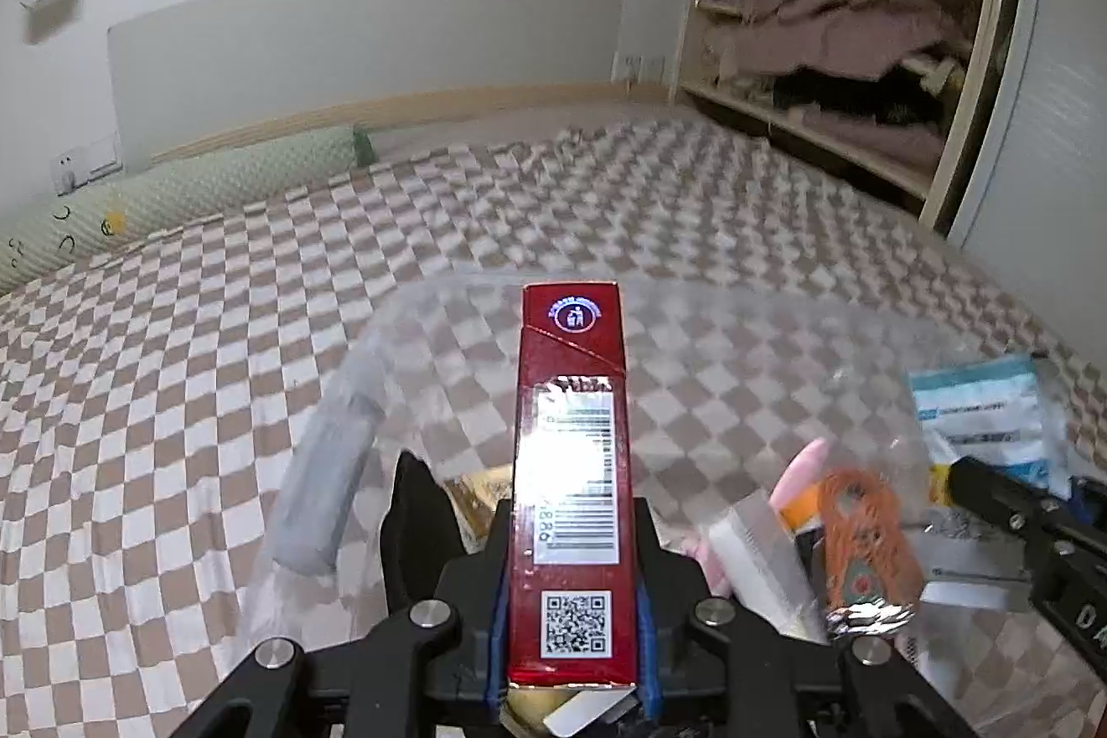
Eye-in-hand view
Operator: To pick up the red cigarette box, how wide is it across?
Robot: 22 millimeters
Operator: From the camera, how far is the red cigarette box?
Robot: 83 millimeters
